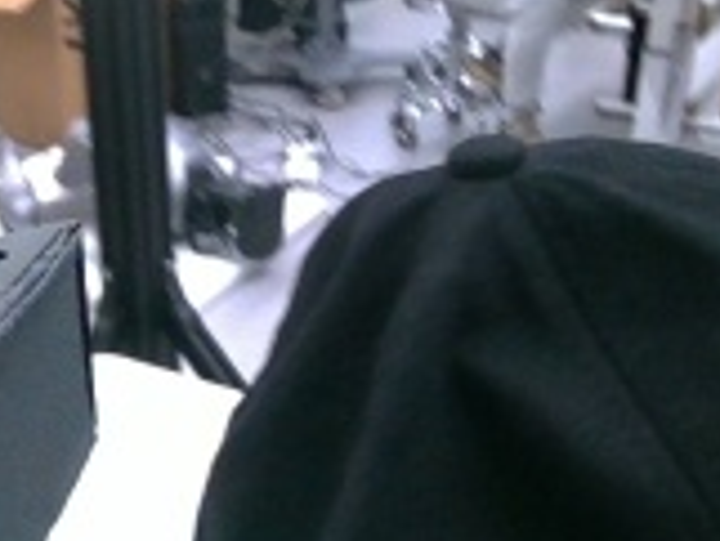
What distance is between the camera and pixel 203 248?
225.5 centimetres

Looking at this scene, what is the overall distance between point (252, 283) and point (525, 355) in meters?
2.01

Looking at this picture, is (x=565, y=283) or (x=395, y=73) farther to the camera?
(x=395, y=73)

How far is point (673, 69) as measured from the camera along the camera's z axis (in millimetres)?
2351

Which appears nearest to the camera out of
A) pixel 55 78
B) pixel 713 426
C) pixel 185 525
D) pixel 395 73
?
pixel 713 426

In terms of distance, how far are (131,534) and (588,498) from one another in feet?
1.13

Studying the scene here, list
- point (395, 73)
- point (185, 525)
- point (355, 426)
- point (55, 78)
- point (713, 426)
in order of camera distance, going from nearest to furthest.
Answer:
point (713, 426) < point (355, 426) < point (185, 525) < point (55, 78) < point (395, 73)

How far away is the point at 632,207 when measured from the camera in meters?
0.19

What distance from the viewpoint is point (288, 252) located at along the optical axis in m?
2.30

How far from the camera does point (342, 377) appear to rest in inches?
7.96

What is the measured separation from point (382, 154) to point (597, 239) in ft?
9.22

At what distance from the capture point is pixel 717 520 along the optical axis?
0.563ft

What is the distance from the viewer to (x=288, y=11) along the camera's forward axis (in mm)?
3702

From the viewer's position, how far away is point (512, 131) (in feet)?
9.52

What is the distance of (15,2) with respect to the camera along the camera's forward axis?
8.757ft

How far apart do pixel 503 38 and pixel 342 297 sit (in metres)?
2.72

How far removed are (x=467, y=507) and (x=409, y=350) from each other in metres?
0.03

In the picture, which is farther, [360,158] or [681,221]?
[360,158]

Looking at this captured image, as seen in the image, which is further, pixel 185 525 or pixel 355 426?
pixel 185 525

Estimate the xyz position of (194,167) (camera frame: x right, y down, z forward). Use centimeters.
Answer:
(-38.3, -23.8, 223.0)

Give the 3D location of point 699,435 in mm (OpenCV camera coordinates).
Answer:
(60, 29, 175)

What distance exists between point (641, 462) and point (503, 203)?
5.5 cm

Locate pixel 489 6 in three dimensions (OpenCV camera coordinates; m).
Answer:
(0.364, -0.745, 2.731)
